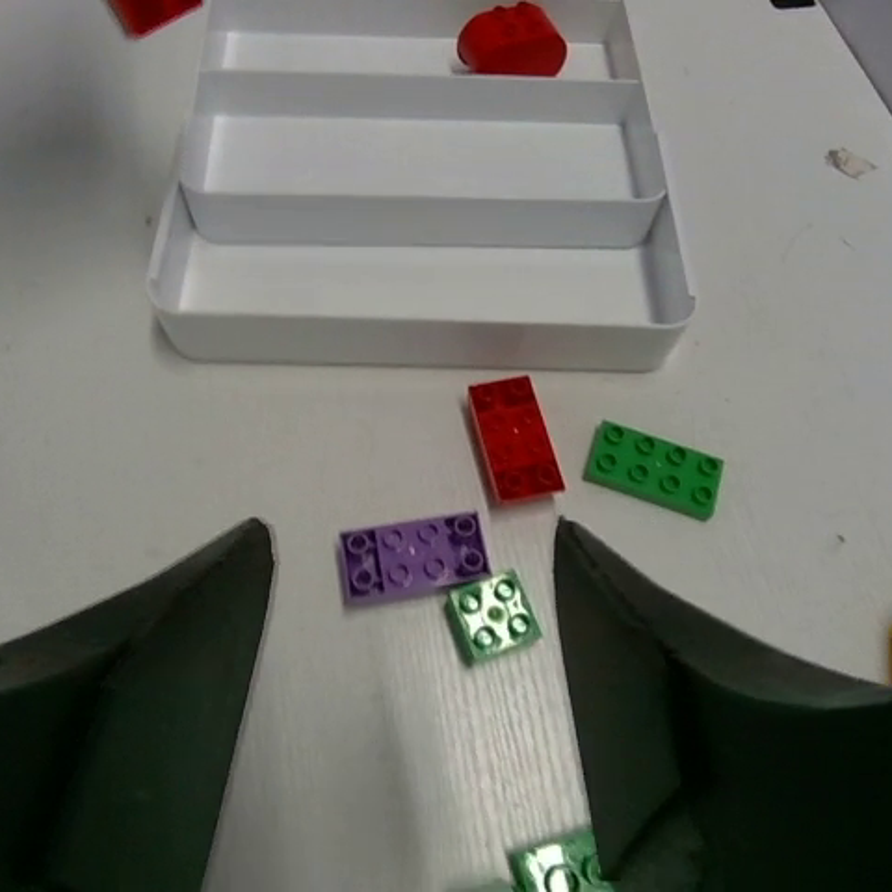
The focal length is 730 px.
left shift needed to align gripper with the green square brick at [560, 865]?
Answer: no
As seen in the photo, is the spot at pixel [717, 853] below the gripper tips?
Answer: Yes.
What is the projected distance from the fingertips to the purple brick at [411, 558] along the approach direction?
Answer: Approximately 8.6 cm.
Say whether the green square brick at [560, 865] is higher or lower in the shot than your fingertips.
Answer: Lower.
